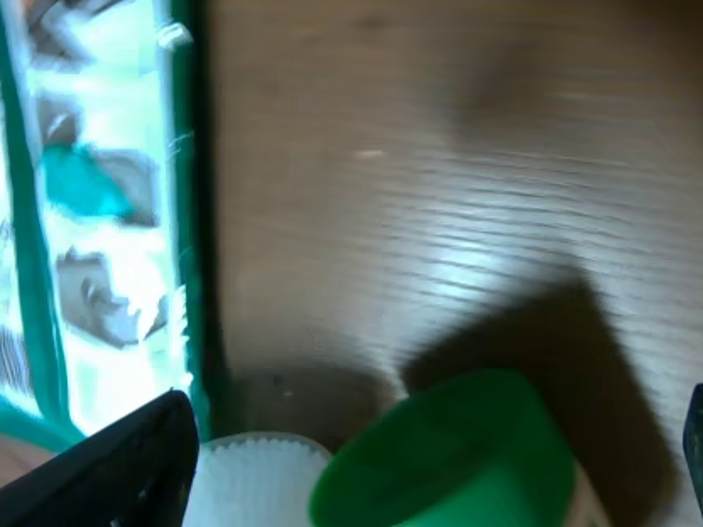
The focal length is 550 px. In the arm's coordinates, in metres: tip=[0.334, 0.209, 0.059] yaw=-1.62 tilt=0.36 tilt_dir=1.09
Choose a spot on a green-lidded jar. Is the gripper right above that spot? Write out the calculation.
Green-lidded jar: pixel (460, 473)
Spot straight below the gripper: (511, 296)
Error right in the image ≈ -0.002 m
Error up in the image ≈ -0.027 m
Image right, in the arm's axes = (cos(yaw), sin(yaw)) = (cos(-1.62), sin(-1.62)) = (-0.049, -0.999)
Image up, in the arm's axes = (-sin(yaw), cos(yaw)) = (0.999, -0.049)
Move = error right · image right + error up · image up = -0.002 · (-0.049, -0.999) + (-0.027) · (0.999, -0.049) = (-0.027, 0.003) m
Target = tip + move = (0.334, 0.209) + (-0.027, 0.003) = (0.307, 0.212) m
Length of the move = √((-0.027)² + 0.003²) = 0.027 m
Lined up (within 0.02 m)? 0.027 ≥ 0.02, so no
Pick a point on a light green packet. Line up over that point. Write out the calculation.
Light green packet: pixel (58, 161)
Spot straight below the gripper: (511, 296)
Error right in the image ≈ -0.145 m
Error up in the image ≈ 0.034 m
Image right, in the arm's axes = (cos(yaw), sin(yaw)) = (cos(-1.62), sin(-1.62)) = (-0.049, -0.999)
Image up, in the arm's axes = (-sin(yaw), cos(yaw)) = (0.999, -0.049)
Move = error right · image right + error up · image up = -0.145 · (-0.049, -0.999) + 0.034 · (0.999, -0.049) = (0.041, 0.143) m
Target = tip + move = (0.334, 0.209) + (0.041, 0.143) = (0.375, 0.352) m
Length of the move = √(0.041² + 0.143²) = 0.149 m
Already lined up (within 0.02 m)? 0.149 ≥ 0.02, so no
